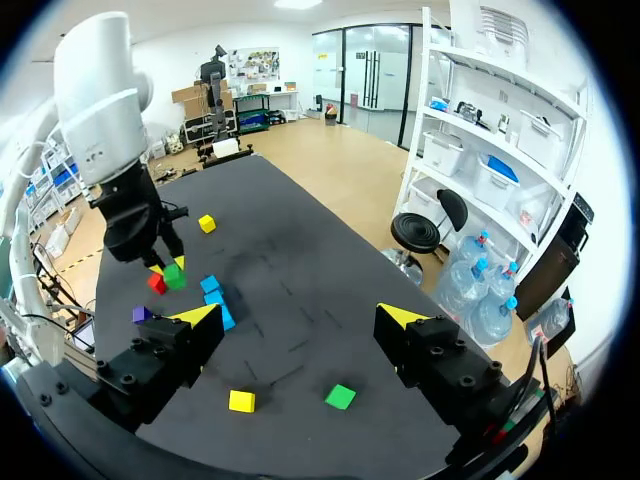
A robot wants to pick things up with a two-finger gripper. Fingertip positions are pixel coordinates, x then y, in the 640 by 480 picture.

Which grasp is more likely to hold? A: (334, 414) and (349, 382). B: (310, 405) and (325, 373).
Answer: A

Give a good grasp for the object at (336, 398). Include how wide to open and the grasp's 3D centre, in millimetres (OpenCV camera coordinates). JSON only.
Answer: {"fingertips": [[323, 389], [355, 404]], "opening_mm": 54, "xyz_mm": [48, 238, 234]}

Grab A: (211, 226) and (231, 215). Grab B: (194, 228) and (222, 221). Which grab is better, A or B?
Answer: B

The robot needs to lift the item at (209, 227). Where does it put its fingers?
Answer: [[198, 234], [219, 221]]

